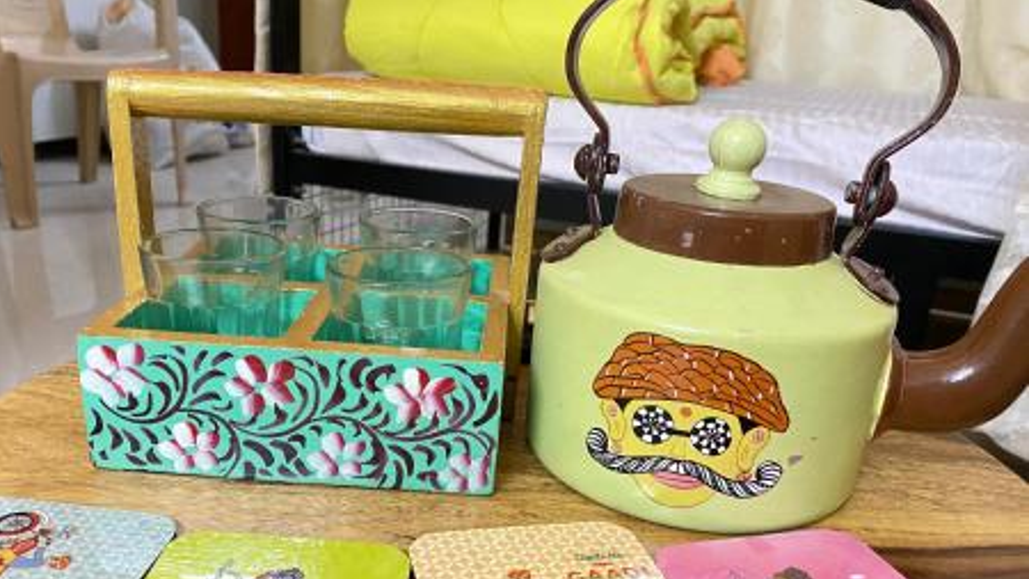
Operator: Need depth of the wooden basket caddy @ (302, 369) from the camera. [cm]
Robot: 48.2 cm
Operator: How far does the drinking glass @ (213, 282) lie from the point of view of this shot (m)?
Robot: 0.524 m
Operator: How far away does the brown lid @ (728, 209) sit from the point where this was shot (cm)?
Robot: 47.4 cm
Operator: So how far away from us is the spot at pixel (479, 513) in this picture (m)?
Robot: 0.491 m
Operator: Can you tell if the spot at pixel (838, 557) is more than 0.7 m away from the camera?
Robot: no
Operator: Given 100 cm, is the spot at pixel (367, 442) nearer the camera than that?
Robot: yes
